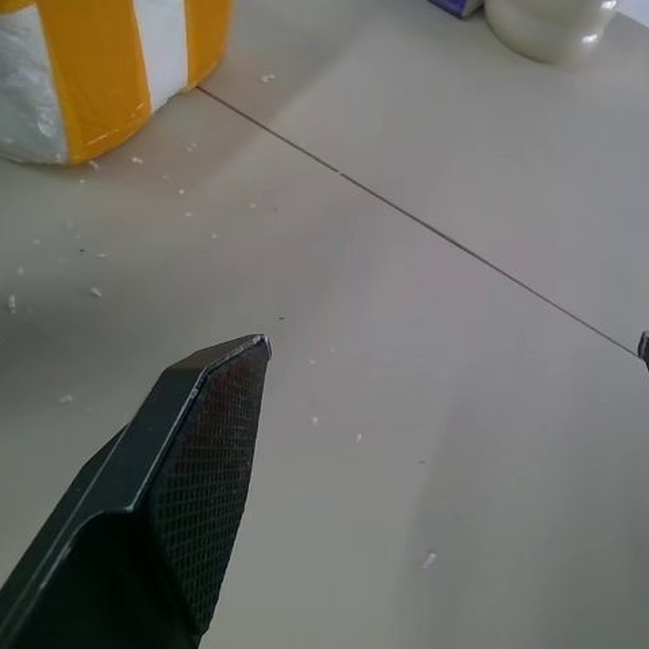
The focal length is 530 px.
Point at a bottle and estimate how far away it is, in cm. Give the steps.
Position in the image: (527, 20)
Endpoints: (494, 31), (602, 31)
Size in pixels = 602 - 494 = 108 px
Physical size: about 9.7 cm
Depth = focal length * physical size / size in pixels = 530 * 9.7 / 108 = 47.6 cm
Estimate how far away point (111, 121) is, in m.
0.261
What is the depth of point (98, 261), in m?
0.251
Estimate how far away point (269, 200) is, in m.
0.303
